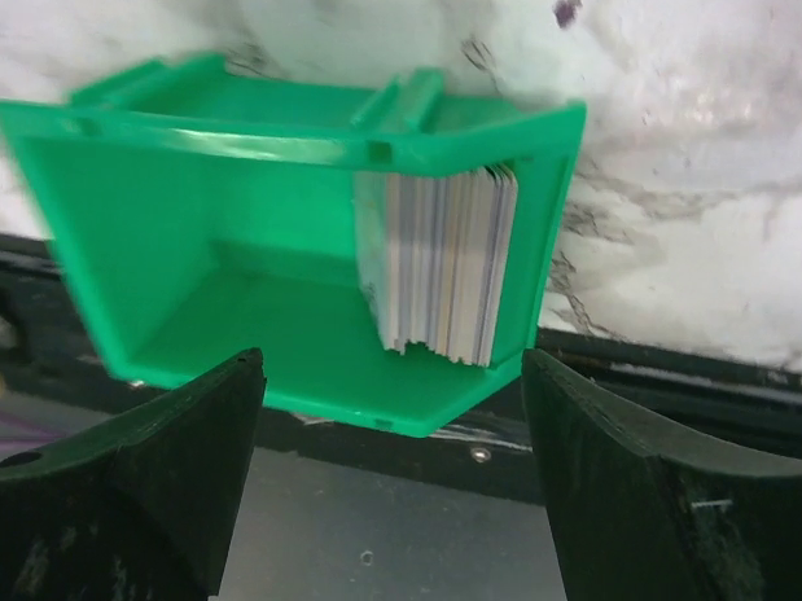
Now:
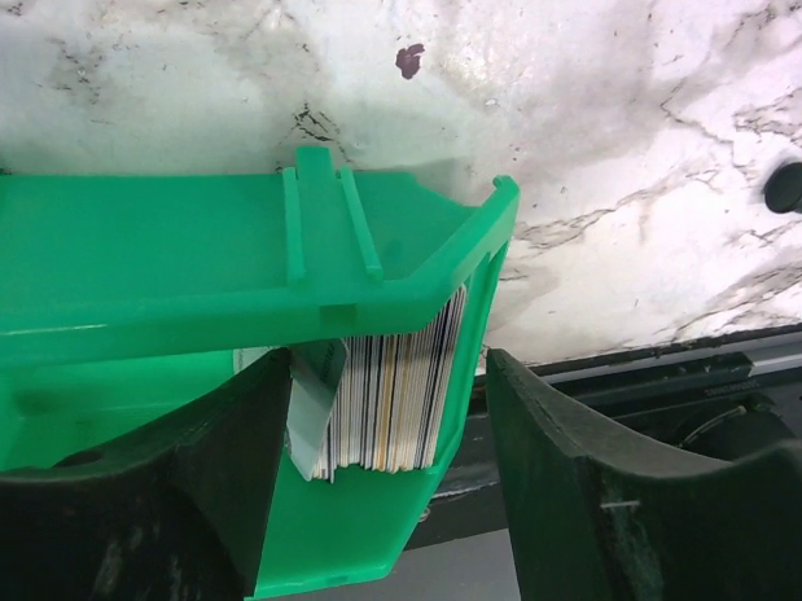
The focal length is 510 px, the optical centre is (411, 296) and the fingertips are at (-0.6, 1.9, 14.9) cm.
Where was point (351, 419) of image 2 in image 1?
[419, 296]
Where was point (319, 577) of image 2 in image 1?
[369, 414]
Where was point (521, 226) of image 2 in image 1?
[637, 189]
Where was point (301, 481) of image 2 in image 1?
[379, 347]
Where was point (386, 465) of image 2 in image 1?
[448, 352]
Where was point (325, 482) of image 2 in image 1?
[396, 353]
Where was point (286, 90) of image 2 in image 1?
[461, 19]
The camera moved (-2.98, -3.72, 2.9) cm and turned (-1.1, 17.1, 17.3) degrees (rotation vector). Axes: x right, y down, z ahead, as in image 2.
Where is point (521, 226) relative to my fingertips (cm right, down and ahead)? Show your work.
In image 1: (637, 189)
Lens distortion: small
Corrected for the turn = (637, 189) rotated by (1.1, -17.1, -17.3) degrees = (435, 150)
Shift in x = 435 - 521 = -86 px
Pixels from centre = 435 - 411 = 24 px
Depth = (focal length * move right - pixels from centre * move ahead) / shift = (510 * (-2.98) - 24 * 2.9) / (-86) = (-1519.8 - 69.6) / (-86) = -1589.4 / (-86) = 18.5 cm
Right of the camera = (x - centre x) * depth / focal length = (521 - 411) * 18.5 / 510 = 4.0 cm
Down from the camera = (y - centre y) * depth / focal length = (226 - 296) * 18.5 / 510 = -2.5 cm
From the fingertips = (right, down, depth) - fingertips = (4.0, -2.5, 18.5) - (-0.6, 1.9, 14.9) = (4.6, -4.4, 3.6) cm
If I closed now, would that point be between the fingertips? no
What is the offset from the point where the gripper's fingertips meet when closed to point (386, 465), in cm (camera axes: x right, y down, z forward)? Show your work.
In image 1: (448, 352)
Lens distortion: small
Corrected for the turn = (448, 352) rotated by (1.1, -17.1, -17.3) degrees = (310, 353)
Shift in y = 353 - 465 = -112 px
Pixels from centre = 353 - 296 = 57 px
Depth = (focal length * move down - pixels from centre * move ahead) / shift = (510 * (-3.72) - 57 * 2.9) / (-112) = (-1897.2 - 165.3) / (-112) = -2062.5 / (-112) = 18.4 cm
Right of the camera = (x - centre x) * depth / focal length = (386 - 411) * 18.4 / 510 = -0.9 cm
Down from the camera = (y - centre y) * depth / focal length = (465 - 296) * 18.4 / 510 = 6.1 cm
From the fingertips = (right, down, depth) - fingertips = (-0.9, 6.1, 18.4) - (-0.6, 1.9, 14.9) = (-0.3, 4.2, 3.5) cm
If I closed now, would that point be between the fingertips? no
